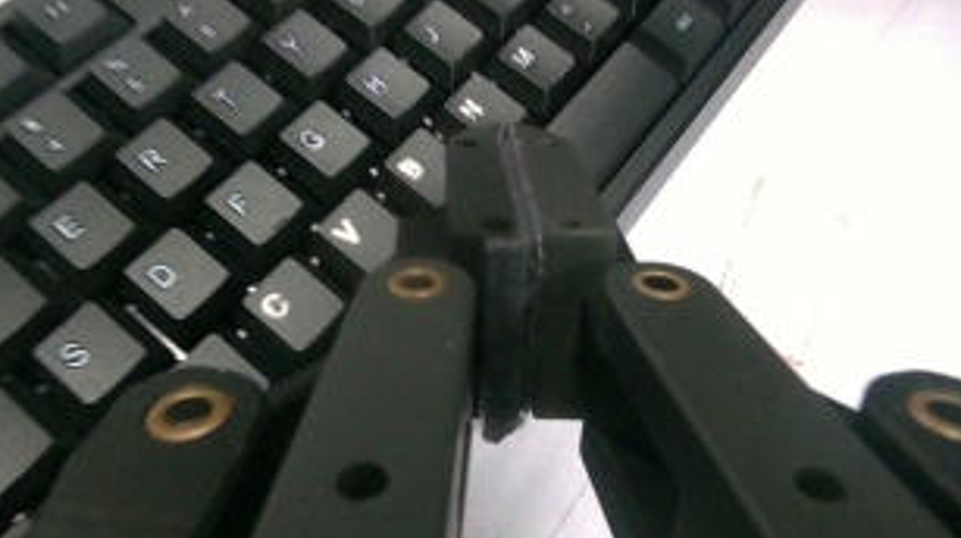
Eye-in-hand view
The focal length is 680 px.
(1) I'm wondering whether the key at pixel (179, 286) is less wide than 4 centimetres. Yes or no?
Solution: Yes.
